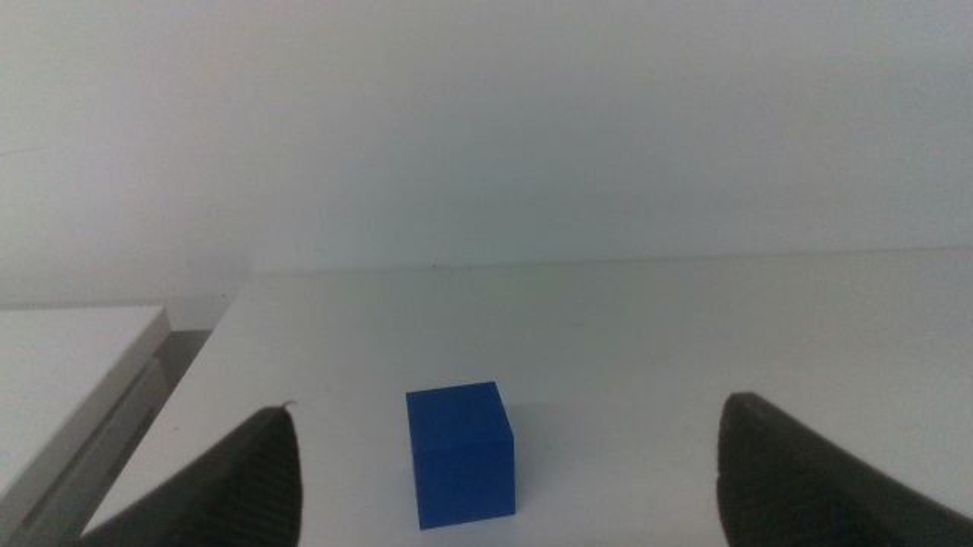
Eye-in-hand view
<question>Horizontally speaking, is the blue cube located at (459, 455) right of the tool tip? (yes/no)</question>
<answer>no</answer>
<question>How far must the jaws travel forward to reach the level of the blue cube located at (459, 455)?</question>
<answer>approximately 175 mm</answer>
